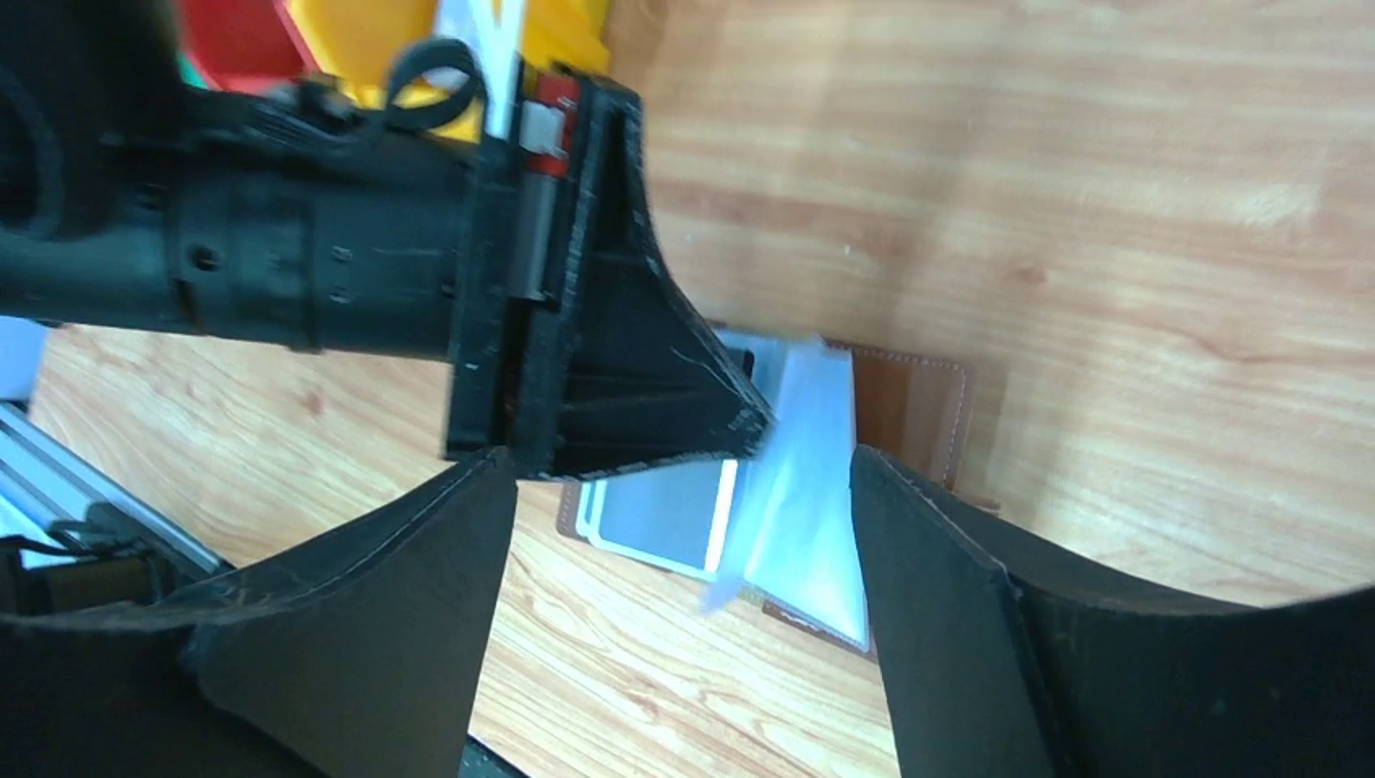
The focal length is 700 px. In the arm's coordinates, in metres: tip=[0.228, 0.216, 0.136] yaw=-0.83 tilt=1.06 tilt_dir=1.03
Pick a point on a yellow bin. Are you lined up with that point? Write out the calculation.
Yellow bin: at (355, 31)
Where the gripper would land if lowered vertically: (823, 467)
Offset right in the picture ≈ -0.196 m
Offset up in the picture ≈ 0.202 m
Picture right, in the arm's axes = (cos(yaw), sin(yaw)) = (cos(-0.83), sin(-0.83)) = (0.675, -0.738)
Picture up, in the arm's axes = (-sin(yaw), cos(yaw)) = (0.738, 0.675)
Move = offset right · picture right + offset up · picture up = -0.196 · (0.675, -0.738) + 0.202 · (0.738, 0.675) = (0.017, 0.281) m
New position = tip + move = (0.228, 0.216) + (0.017, 0.281) = (0.245, 0.497) m
Distance to move = √(0.017² + 0.281²) = 0.282 m
Lined up (within 0.02 m)? 0.282 ≥ 0.02, so no
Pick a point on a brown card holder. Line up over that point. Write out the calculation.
Brown card holder: at (913, 389)
Where the gripper would land if lowered vertically: (823, 467)
Offset right in the picture ≈ 0.034 m
Offset up in the picture ≈ 0.027 m
Picture right, in the arm's axes = (cos(yaw), sin(yaw)) = (cos(-0.83), sin(-0.83)) = (0.675, -0.738)
Picture up, in the arm's axes = (-sin(yaw), cos(yaw)) = (0.738, 0.675)
Move = offset right · picture right + offset up · picture up = 0.034 · (0.675, -0.738) + 0.027 · (0.738, 0.675) = (0.043, -0.007) m
New position = tip + move = (0.228, 0.216) + (0.043, -0.007) = (0.271, 0.209) m
Distance to move = √(0.043² + (-0.007)²) = 0.044 m
Lined up to begin with (within 0.02 m)? 0.044 ≥ 0.02, so no
